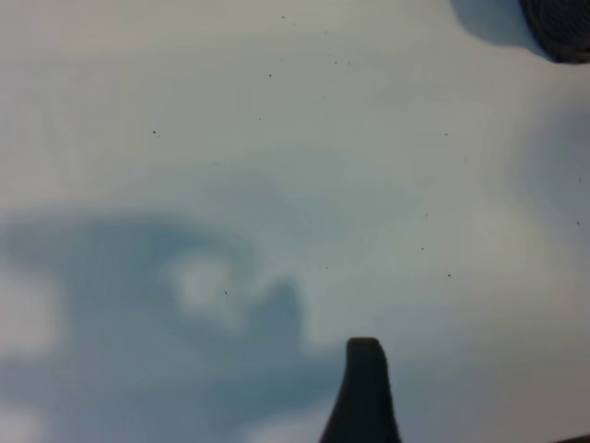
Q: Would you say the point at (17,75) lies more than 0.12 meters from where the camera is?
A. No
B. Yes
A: B.
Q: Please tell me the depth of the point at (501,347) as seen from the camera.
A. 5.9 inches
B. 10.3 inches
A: B.
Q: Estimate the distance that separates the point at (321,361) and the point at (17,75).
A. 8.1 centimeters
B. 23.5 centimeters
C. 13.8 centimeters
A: B.
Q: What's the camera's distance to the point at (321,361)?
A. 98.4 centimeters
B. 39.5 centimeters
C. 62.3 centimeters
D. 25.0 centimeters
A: D.
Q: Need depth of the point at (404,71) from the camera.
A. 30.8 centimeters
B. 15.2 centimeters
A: A.
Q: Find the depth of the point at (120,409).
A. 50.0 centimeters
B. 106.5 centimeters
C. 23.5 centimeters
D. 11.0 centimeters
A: C.
